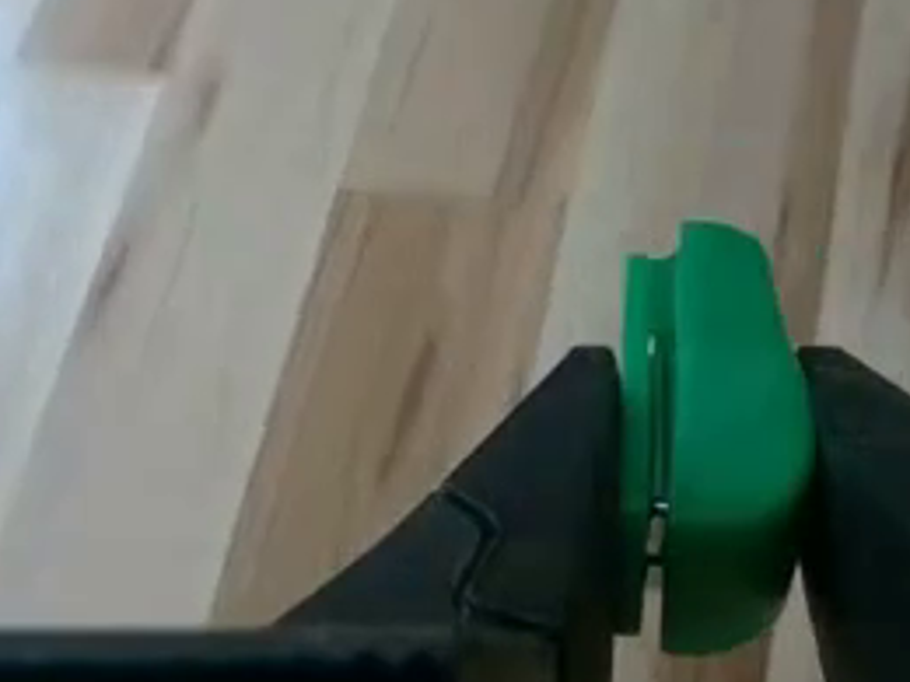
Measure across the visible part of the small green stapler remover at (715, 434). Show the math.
Actual span ≈ 3.9 cm
Edges: (713, 221), (719, 651)
Span in the image = √((719 − 713)² + (651 − 221)²) = 430 px
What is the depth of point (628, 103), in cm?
20.0
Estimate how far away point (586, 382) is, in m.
0.097
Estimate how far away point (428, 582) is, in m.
0.064
